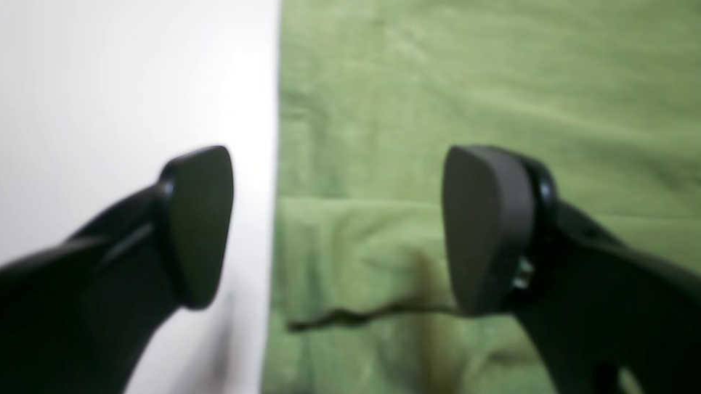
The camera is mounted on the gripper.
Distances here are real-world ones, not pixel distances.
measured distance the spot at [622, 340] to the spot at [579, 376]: 1.4 cm
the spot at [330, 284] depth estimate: 17.8 cm
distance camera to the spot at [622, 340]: 6.4 cm
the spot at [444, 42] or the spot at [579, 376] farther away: the spot at [444, 42]
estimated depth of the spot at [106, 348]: 6.6 cm
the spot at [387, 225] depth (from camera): 18.9 cm
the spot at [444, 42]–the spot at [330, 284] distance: 14.2 cm
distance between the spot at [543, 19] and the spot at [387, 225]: 15.0 cm
